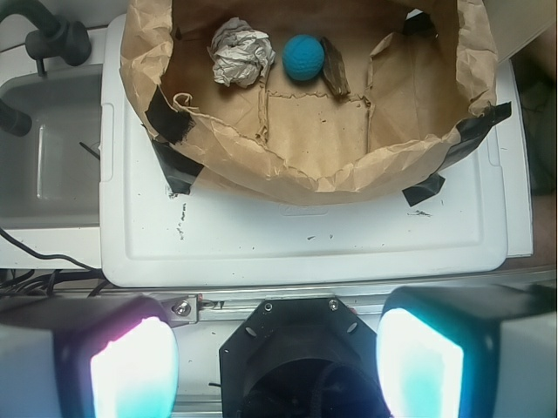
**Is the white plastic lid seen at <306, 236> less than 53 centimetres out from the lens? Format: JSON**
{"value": true}

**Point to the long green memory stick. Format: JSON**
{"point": null}

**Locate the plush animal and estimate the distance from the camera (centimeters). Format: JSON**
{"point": null, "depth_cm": null}

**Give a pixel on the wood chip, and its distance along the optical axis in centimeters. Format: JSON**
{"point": [334, 73], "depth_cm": 27.9}

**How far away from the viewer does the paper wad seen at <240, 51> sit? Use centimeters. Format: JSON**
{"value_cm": 25.8}

